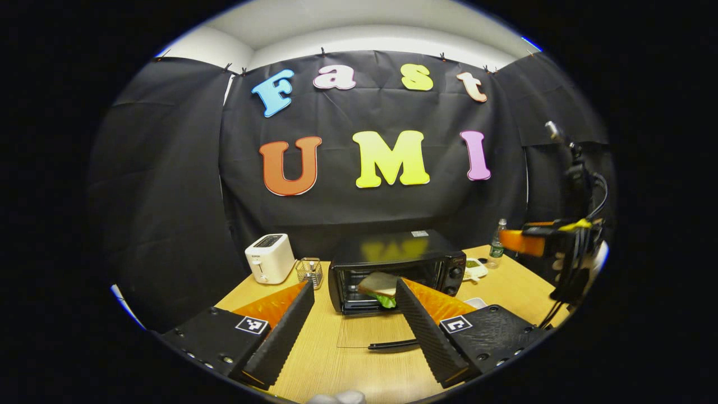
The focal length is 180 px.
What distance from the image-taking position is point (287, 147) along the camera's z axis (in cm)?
73.7

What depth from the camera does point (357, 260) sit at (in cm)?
38.2

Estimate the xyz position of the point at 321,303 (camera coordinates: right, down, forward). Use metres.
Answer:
(-0.105, 0.324, 0.449)

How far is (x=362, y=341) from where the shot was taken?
0.294 m

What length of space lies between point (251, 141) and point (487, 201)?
4.056 ft

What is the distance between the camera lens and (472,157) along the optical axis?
71.2cm

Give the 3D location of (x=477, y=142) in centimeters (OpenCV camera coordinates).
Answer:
(61.1, -36.8, 69.8)

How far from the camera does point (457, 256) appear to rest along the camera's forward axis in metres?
0.344

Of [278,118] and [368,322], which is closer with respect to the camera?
[368,322]

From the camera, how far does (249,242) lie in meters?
0.796

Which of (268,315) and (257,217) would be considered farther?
(257,217)

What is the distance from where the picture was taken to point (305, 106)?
2.358ft

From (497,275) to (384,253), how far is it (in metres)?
0.461

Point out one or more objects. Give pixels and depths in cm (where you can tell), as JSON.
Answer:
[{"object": "black electric oven", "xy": [392, 259], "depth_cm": 37.3}, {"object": "sandwich", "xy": [376, 285], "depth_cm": 41.9}, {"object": "small wire basket", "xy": [309, 271]}, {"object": "wooden table", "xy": [359, 370]}, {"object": "white toaster", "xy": [270, 258], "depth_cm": 50.9}]

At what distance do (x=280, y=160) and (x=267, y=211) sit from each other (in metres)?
0.275

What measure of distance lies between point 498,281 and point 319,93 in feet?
3.869

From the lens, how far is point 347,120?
73.5 cm

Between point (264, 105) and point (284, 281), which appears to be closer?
point (284, 281)
